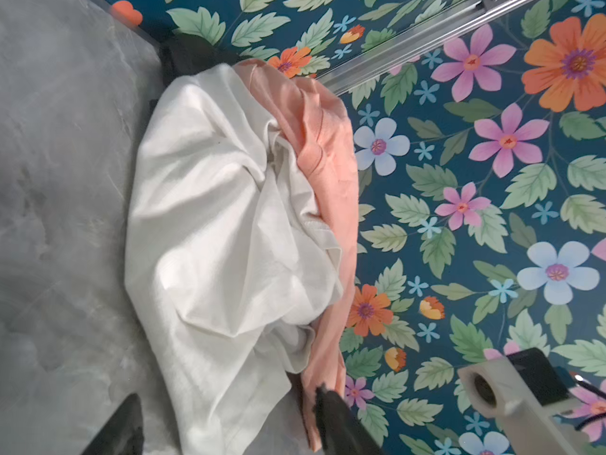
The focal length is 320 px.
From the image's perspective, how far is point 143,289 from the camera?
0.462 ft

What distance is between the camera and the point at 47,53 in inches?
5.42

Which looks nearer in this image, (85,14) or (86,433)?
(86,433)

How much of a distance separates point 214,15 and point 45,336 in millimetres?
314

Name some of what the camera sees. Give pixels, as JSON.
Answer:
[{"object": "black garment", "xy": [192, 51]}]

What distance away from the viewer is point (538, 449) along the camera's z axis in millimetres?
231

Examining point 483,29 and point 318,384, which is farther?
point 483,29

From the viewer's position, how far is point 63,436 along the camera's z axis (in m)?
0.099

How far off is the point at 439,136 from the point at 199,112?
1.478 feet

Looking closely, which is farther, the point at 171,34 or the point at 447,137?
the point at 447,137

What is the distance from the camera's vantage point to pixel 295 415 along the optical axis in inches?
12.49

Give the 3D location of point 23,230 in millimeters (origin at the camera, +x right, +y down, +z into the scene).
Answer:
(-109, 1, 104)

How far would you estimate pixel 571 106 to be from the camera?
21.05 inches

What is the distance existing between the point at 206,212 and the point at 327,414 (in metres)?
0.129

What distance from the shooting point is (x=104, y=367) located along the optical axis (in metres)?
0.124

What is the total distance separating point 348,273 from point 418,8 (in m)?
0.383

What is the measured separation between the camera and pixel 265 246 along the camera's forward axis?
0.218 meters

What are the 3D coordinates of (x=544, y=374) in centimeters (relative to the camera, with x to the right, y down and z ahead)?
(15.1, 8.9, 24.5)
